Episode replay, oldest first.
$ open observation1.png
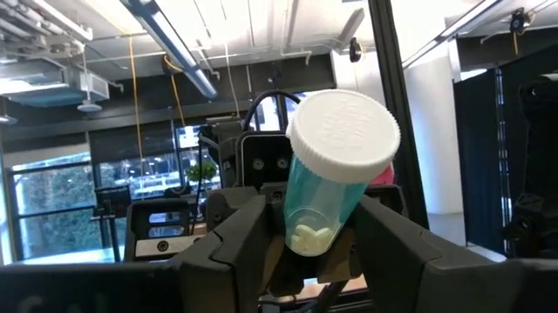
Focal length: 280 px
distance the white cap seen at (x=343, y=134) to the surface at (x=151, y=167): 4.64 m
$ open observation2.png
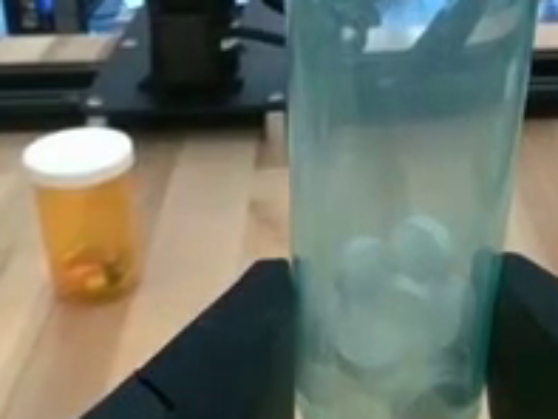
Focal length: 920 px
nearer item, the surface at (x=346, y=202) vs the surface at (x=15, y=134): The surface at (x=346, y=202)
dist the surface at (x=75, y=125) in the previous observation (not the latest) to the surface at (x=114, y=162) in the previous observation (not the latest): 0.82 m
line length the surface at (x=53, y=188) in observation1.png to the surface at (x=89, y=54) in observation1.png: 2.10 m
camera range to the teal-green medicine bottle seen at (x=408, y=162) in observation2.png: 0.08 m
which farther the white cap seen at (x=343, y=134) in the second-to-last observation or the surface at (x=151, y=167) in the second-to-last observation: The surface at (x=151, y=167) in the second-to-last observation
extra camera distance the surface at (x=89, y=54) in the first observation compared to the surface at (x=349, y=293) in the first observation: 2.98 m
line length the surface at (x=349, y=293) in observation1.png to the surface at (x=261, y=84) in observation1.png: 4.24 m
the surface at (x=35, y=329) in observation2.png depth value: 0.39 m
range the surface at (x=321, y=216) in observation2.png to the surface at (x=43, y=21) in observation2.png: 2.35 m
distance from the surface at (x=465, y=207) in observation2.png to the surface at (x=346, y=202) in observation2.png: 0.01 m
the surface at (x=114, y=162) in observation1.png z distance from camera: 4.23 m
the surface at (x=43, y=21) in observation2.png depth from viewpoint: 2.31 m
